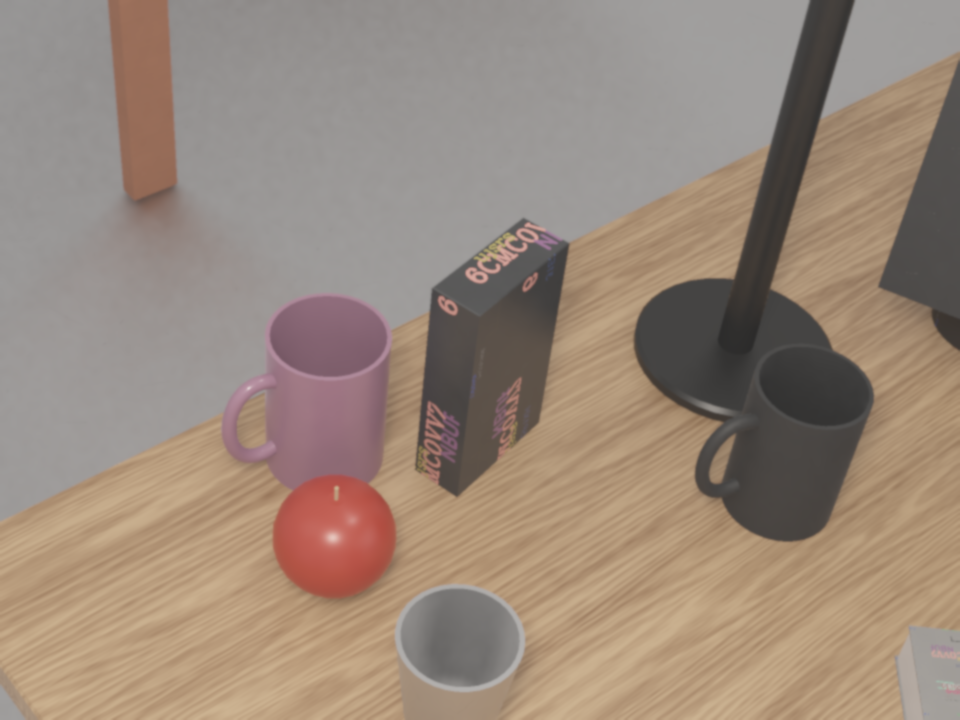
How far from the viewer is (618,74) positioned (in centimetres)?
294.7

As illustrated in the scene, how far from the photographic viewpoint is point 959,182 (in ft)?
3.479

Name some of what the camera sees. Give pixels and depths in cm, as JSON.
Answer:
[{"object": "mug", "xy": [318, 407], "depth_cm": 100.4}, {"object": "box", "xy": [488, 354], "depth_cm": 99.7}]

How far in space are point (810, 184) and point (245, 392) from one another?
0.595 meters

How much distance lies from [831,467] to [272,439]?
0.368m

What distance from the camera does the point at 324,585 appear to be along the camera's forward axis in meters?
0.969

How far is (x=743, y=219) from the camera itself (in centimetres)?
132.3

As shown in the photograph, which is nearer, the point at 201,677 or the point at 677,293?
the point at 201,677

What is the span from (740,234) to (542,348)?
313 millimetres

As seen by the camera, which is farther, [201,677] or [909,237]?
[909,237]

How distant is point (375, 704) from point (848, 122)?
0.759 m

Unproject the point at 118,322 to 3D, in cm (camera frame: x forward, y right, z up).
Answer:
(235.5, -53.9, 5.6)

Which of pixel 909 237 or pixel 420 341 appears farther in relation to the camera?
pixel 420 341

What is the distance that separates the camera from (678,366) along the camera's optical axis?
1.168 meters

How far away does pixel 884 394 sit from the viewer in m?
1.187

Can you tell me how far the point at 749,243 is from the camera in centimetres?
111.6

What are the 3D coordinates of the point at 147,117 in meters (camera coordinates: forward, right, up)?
(2.465, -0.519, 0.378)

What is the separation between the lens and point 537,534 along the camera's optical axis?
105.9 cm
